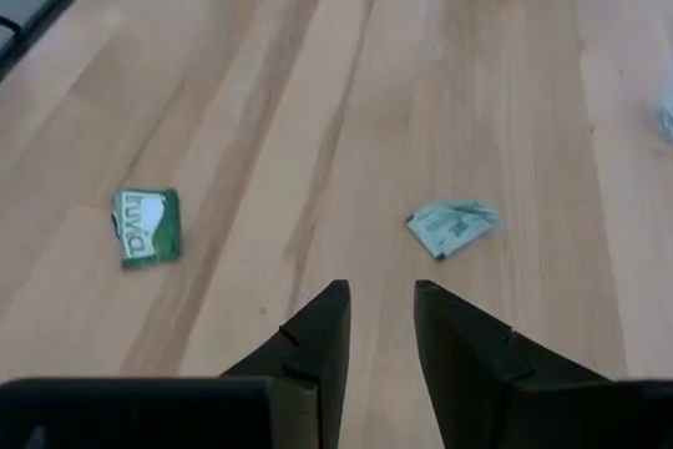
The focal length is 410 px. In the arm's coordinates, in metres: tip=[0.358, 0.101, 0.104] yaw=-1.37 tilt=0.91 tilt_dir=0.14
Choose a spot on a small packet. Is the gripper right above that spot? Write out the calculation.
Small packet: at (146, 217)
Going straight down, the gripper lands at: (342, 377)
Gap right in the picture ≈ -0.111 m
Gap up in the picture ≈ 0.081 m
Picture right, in the arm's axes = (cos(yaw), sin(yaw)) = (cos(-1.37), sin(-1.37)) = (0.199, -0.980)
Picture up, in the arm's axes = (-sin(yaw), cos(yaw)) = (0.980, 0.199)
Move = gap right × picture right + gap up × picture up = -0.111 × (0.199, -0.980) + 0.081 × (0.980, 0.199) = (0.057, 0.125) m
Goal = tip + move = (0.358, 0.101) + (0.057, 0.125) = (0.415, 0.226) m
Length of the move = √(0.057² + 0.125²) = 0.137 m
Lined up (within 0.02 m)? 0.137 ≥ 0.02, so no
